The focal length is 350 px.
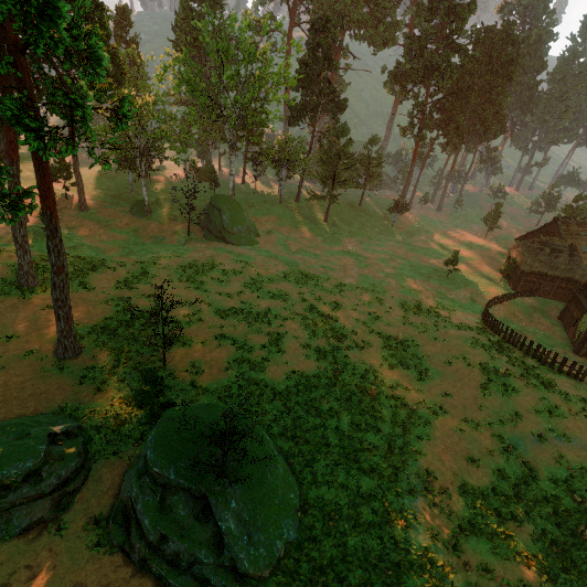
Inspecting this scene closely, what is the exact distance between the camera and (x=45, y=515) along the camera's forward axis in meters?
13.3

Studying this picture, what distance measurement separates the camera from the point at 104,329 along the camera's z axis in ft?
80.4

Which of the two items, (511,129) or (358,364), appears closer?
(358,364)

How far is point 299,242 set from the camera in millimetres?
49156

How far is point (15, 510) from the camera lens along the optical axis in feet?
42.1

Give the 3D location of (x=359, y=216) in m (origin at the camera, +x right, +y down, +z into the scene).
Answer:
(10.93, -12.84, 60.35)

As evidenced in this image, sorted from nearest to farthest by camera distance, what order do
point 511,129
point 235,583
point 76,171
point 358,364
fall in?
point 235,583 → point 358,364 → point 76,171 → point 511,129

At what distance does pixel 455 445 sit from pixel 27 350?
26.4 meters

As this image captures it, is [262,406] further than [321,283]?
No

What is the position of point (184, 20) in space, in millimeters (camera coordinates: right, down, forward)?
(-18624, -46401, 60989)

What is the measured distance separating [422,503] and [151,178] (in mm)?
60613

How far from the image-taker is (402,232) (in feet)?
196

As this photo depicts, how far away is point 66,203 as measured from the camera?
4524 cm

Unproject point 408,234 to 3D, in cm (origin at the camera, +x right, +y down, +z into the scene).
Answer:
(1899, -971, 5960)

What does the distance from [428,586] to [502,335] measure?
977 inches

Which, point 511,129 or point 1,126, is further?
point 511,129

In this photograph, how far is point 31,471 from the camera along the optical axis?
13.1 meters

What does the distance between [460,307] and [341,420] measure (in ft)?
76.6

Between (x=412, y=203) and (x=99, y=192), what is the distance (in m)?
54.5

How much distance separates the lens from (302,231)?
172 feet

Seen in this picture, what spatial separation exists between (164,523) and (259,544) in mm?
3763

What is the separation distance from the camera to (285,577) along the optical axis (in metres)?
13.1

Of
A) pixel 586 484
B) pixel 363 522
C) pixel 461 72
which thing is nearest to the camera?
pixel 363 522
